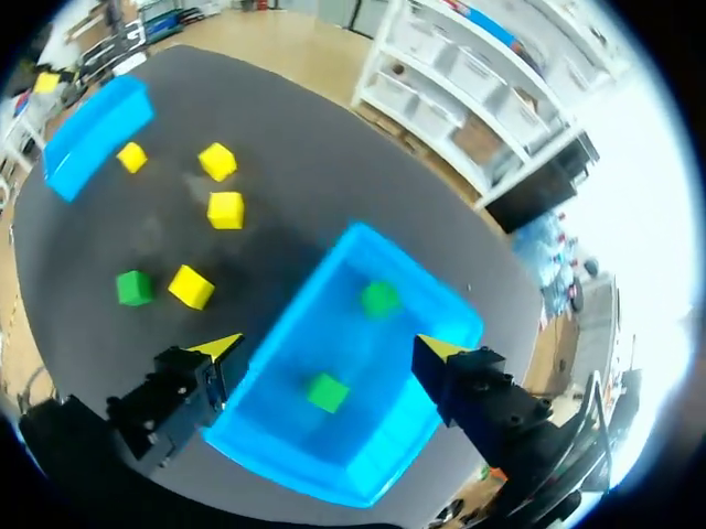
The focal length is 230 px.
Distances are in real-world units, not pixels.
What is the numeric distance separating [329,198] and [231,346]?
0.739ft

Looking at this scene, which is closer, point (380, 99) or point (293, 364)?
point (293, 364)

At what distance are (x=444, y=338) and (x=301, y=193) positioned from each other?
24.3 centimetres

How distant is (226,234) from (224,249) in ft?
0.060

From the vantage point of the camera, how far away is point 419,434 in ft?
0.525

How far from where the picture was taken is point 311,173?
28.7 cm

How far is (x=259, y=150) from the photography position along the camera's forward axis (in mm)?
280

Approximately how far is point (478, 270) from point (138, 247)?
1.529ft

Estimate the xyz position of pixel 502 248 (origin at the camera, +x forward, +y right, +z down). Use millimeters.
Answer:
(337, 287, -16)

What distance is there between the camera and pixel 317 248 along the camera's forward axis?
25.9cm

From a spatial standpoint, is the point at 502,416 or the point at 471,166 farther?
the point at 471,166

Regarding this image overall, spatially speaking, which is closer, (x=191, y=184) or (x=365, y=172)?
(x=191, y=184)

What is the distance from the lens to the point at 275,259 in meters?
0.245

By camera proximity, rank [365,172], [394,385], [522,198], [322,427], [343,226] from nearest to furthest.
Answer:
[322,427]
[394,385]
[343,226]
[365,172]
[522,198]

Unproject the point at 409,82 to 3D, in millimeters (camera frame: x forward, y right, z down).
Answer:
(1029, 412, -1024)

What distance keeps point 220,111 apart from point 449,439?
60.7 centimetres

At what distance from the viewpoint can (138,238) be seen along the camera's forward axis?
20.8cm

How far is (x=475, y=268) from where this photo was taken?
0.307 meters

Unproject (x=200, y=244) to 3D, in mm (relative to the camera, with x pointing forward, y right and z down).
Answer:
(229, -155, -15)

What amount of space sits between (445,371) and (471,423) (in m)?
0.025

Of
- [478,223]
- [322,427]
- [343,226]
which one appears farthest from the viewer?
[478,223]

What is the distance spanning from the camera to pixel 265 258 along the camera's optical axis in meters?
0.243

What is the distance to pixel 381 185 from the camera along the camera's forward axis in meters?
0.306
